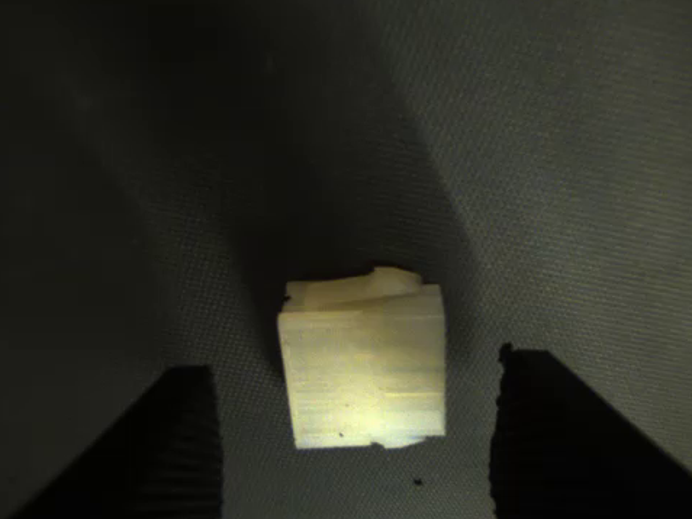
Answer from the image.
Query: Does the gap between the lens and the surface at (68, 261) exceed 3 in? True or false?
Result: True.
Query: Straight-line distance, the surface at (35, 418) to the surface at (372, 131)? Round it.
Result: 3 in.
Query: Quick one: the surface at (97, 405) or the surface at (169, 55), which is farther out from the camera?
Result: The surface at (97, 405).
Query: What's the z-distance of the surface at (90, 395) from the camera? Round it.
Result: 6 in.
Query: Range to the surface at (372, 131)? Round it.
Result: 5 in.
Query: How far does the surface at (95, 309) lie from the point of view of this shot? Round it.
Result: 5 in.
